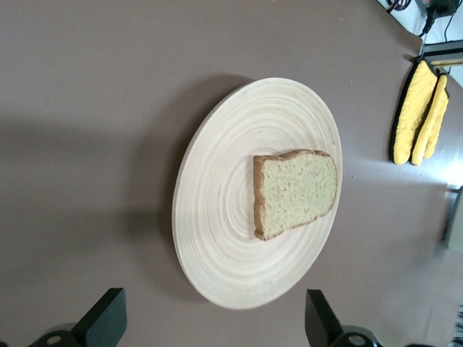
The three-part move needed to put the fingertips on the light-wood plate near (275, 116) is 62 mm right, 140 mm up and 246 mm forward.
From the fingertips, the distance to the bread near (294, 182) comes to 294 mm.
